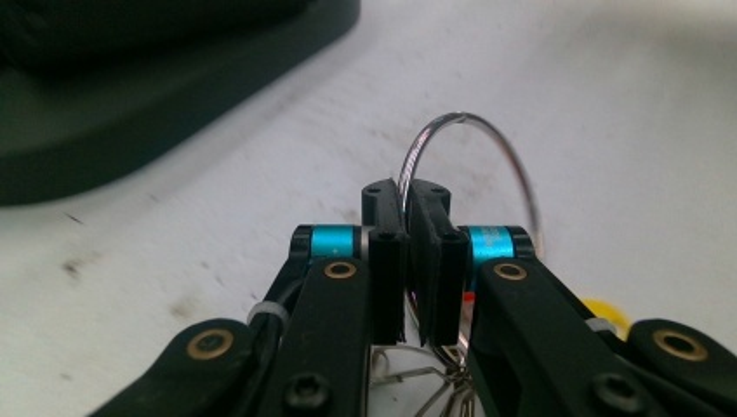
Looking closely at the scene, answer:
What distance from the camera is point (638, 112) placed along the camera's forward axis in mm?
227

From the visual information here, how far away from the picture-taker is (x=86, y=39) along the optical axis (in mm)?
215

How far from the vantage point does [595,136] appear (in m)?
0.212

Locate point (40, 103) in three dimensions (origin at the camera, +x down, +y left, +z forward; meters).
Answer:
(-0.058, 0.181, 0.207)

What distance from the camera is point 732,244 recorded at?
170 millimetres

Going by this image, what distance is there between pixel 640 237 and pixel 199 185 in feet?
0.674

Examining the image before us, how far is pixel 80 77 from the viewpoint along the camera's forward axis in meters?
0.223

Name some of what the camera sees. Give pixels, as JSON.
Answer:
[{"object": "key ring", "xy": [470, 141]}]

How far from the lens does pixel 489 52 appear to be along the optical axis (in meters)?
0.260

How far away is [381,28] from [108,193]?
0.675 feet

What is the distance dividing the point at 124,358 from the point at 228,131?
11.8 cm

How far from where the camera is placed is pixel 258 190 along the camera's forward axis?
0.177 meters

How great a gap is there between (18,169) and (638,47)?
1.229 ft

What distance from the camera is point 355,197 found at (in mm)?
177

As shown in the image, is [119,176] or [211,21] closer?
[119,176]

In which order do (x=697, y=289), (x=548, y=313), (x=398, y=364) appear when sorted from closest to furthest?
(x=548, y=313), (x=398, y=364), (x=697, y=289)

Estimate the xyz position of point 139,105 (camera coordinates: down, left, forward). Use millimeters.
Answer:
(-45, 100, 164)
